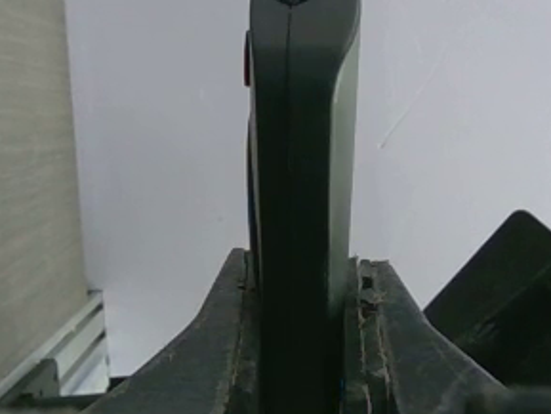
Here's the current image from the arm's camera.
### distance camera the point at (286, 92)
About 9.1 cm.

### Which has the larger depth value, the point at (6, 10) or the point at (332, 355)?
The point at (6, 10).

### If I'm looking through this camera, how far away is the point at (197, 14)?
About 83.5 cm.

